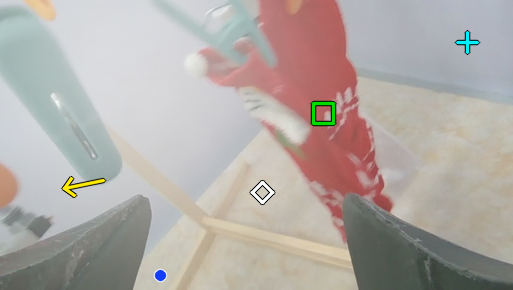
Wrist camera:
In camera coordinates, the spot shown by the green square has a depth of 26.3 centimeters.
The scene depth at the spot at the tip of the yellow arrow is 59.0 centimeters.
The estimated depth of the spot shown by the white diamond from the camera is 59.7 centimeters.
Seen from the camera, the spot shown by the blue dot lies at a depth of 59.2 centimeters.
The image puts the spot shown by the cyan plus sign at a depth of 48.1 centimeters.
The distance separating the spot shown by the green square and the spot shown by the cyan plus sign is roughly 35.1 centimeters.
